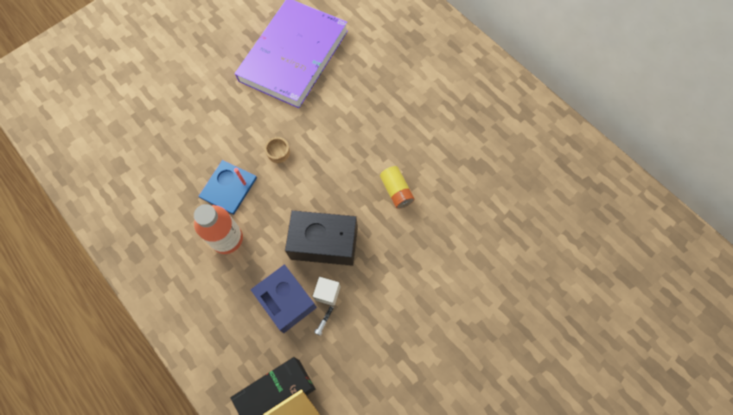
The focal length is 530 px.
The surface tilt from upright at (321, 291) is 90 deg.
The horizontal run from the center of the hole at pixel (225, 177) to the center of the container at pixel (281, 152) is 9.6 centimeters.
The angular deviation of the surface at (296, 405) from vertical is 35 deg.
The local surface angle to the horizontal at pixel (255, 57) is 0 deg.
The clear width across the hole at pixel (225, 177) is 2.9 centimeters.
